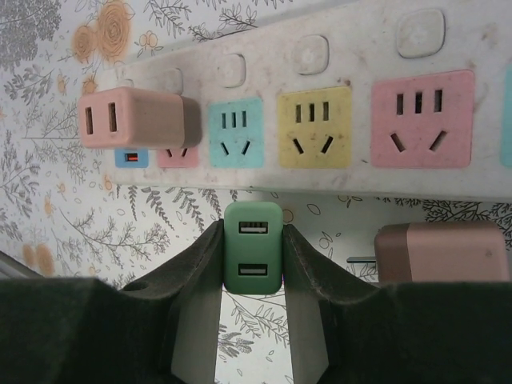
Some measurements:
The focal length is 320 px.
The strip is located 8 cm from the end effector's fingertips.
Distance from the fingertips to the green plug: 2 cm.
